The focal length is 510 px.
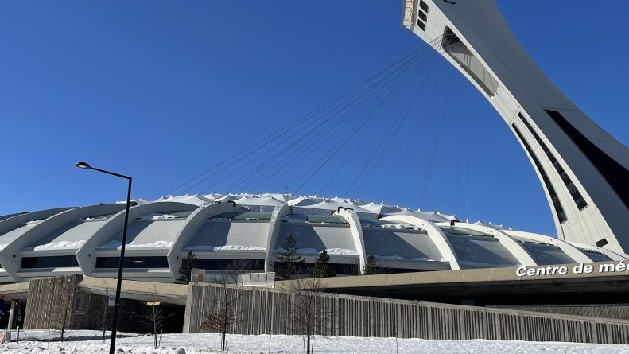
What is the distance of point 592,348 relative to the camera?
65.3ft

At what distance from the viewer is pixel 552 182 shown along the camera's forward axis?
56.8 meters

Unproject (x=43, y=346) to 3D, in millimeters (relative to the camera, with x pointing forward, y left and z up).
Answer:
(26783, 14587, -9117)

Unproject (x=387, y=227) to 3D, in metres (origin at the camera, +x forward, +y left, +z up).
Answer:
(61.34, -8.65, -6.08)

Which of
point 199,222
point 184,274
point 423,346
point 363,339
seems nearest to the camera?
point 423,346

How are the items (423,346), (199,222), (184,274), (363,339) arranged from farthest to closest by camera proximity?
(199,222) > (184,274) > (363,339) > (423,346)

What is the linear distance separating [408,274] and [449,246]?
2466cm

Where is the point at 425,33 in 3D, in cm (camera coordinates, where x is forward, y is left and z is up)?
(6444, -1380, 1791)

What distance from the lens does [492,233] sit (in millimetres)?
61264

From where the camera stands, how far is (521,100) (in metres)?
56.3

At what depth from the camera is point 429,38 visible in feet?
210

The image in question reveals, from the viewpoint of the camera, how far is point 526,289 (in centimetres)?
3046

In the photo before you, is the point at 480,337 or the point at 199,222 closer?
the point at 480,337

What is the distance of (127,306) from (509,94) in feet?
146

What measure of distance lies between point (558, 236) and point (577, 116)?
13758 millimetres

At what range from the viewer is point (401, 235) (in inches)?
2355

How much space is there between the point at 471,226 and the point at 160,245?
126ft

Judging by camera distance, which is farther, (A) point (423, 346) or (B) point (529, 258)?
(B) point (529, 258)

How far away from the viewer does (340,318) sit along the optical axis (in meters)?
29.4

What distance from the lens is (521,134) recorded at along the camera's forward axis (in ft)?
196

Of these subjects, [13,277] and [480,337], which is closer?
[480,337]

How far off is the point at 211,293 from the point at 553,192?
41.8 metres

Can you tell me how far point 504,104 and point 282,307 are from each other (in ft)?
132
